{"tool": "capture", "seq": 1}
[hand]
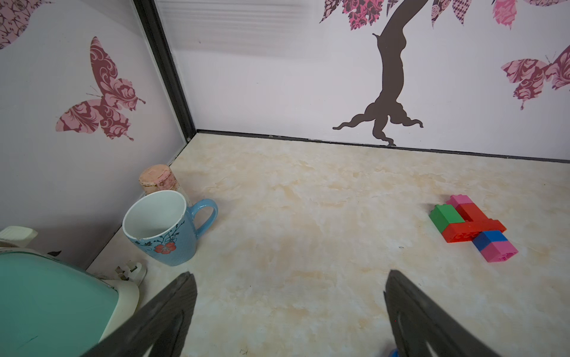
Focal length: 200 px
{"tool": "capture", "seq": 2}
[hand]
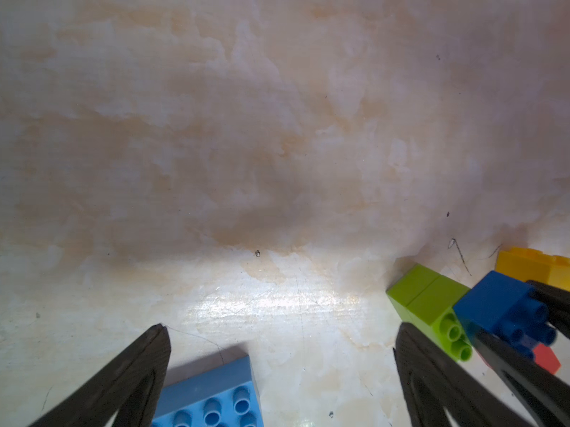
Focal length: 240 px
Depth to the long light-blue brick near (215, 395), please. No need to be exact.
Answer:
Approximately 0.13 metres
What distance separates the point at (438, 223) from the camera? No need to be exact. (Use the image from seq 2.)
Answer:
Approximately 0.18 metres
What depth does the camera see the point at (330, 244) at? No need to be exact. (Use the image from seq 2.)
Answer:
Approximately 0.16 metres
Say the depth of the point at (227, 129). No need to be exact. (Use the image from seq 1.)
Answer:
Approximately 0.64 metres
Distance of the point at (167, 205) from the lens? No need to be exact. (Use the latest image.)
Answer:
Approximately 0.13 metres
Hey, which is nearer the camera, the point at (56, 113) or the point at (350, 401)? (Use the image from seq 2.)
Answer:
The point at (56, 113)
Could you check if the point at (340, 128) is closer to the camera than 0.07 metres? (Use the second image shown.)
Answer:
No
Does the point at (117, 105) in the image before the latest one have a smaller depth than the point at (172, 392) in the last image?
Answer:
No
